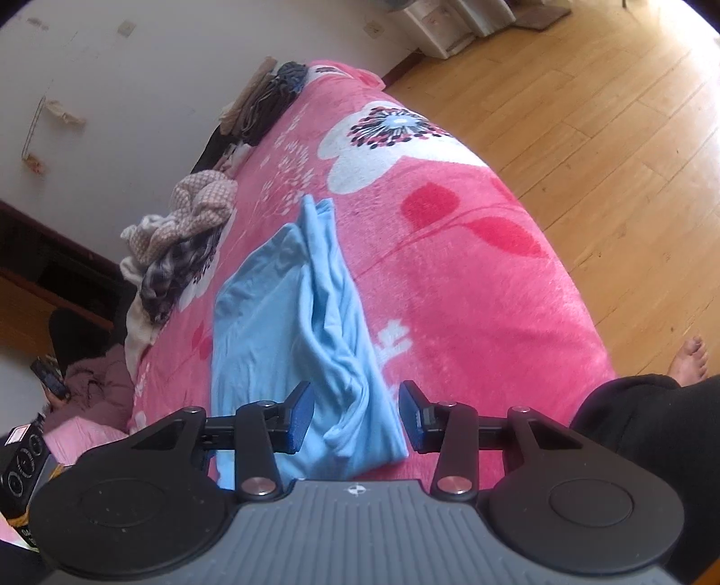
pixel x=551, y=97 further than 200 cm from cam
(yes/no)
No

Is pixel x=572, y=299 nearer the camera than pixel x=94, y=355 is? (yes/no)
Yes

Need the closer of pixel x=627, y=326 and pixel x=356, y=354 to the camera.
pixel x=356, y=354

